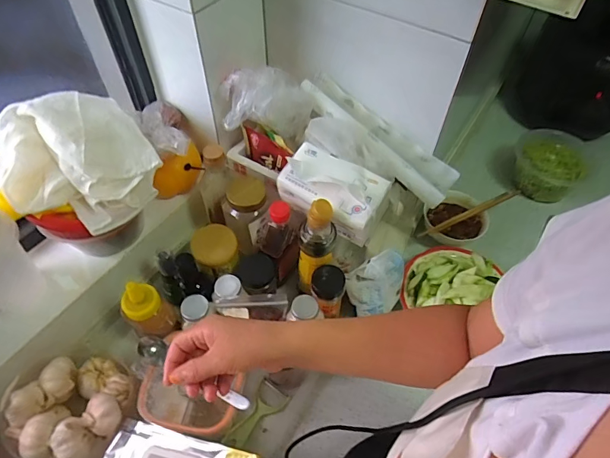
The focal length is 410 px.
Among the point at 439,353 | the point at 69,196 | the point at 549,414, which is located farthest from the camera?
the point at 69,196

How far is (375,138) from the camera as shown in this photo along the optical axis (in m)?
0.688

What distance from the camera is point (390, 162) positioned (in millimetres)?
684

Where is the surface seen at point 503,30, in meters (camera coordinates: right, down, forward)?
(0.456, -0.455, 0.940)

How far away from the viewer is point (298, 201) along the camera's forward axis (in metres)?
0.658

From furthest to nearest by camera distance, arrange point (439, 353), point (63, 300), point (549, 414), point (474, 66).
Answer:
point (474, 66) > point (63, 300) > point (439, 353) > point (549, 414)

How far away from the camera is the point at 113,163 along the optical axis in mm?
610

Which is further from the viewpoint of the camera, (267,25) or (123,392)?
(267,25)

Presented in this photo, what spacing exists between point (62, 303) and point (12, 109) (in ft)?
0.978

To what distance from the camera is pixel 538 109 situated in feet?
3.592

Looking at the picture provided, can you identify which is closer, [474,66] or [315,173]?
[315,173]

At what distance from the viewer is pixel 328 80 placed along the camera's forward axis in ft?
2.370

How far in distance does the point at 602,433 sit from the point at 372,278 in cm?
48.7

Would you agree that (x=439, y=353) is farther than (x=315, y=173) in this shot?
No

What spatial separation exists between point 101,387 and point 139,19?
57.1 cm

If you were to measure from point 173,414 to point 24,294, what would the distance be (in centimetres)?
29.9

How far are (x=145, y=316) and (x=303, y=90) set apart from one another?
0.439 meters

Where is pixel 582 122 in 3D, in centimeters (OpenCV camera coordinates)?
(65.8, -25.1, 96.8)

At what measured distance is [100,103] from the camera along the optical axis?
0.642 meters

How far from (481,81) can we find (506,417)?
107.5cm

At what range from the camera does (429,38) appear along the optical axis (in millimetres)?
573

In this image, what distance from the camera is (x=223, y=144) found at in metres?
0.786

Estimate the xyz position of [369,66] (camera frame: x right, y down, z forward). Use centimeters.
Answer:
(10.4, -26.3, 66.8)
